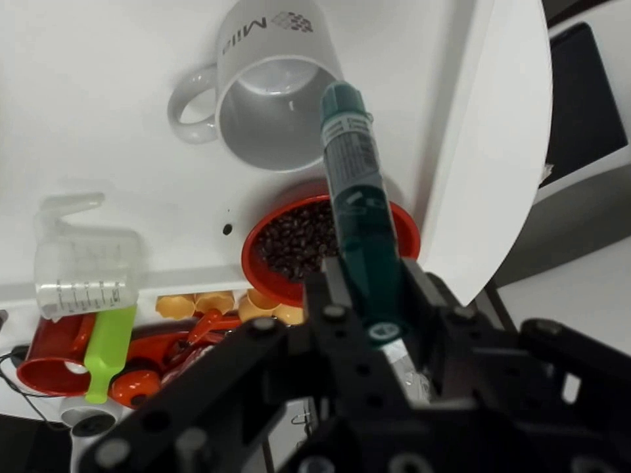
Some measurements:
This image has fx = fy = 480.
If I'm looking through this camera, how far away is point (351,52)? Tell me briefly.
Answer:
It's roughly 37.0 cm from the lens.
What's the range from the camera to point (490,85)? Tell me briefly.
Answer:
41.0 cm from the camera.
Find the distance between point (344,100) and point (586,316). Tell me briefly.
Answer:
~70.2 cm
i need the depth for point (265,359)
Tell me briefly.
Answer:
Around 10.7 cm.
Looking at this photo, what's the depth of point (585,164)? Tell me briefly.
Answer:
About 81.4 cm from the camera.
What distance is point (362,387) from the camera at? Tell me briefly.
Answer:
Somewhere near 9.3 cm.
